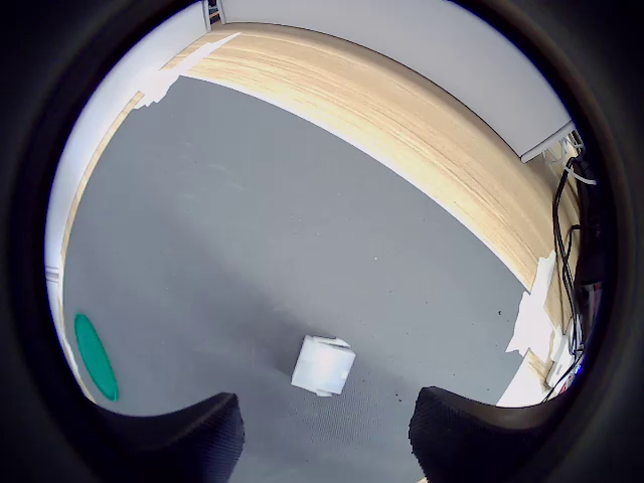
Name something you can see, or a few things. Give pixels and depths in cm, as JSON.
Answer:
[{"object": "terminal", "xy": [324, 365], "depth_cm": 12.0}]

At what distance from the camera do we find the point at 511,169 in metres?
0.15

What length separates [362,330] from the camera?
133 mm

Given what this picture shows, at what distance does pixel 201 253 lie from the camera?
0.445 ft

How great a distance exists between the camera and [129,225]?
13.6cm

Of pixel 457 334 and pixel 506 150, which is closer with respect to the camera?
pixel 457 334

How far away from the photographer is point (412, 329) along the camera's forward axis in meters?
0.13

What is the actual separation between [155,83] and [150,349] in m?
0.23

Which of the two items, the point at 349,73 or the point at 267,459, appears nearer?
the point at 267,459

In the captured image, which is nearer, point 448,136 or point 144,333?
point 144,333

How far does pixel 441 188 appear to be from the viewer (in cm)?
14.6

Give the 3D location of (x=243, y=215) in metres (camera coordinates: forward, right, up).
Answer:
(0.139, -0.041, 0.017)

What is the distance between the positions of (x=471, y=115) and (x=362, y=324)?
0.551 feet

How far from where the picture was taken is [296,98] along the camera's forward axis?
15.1 centimetres

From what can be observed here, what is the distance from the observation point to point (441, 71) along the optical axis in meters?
0.14

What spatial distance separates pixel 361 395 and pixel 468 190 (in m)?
0.13

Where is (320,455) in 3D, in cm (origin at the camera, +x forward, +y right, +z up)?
(12.0, -0.3, -12.4)

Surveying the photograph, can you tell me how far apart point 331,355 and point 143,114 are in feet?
0.75
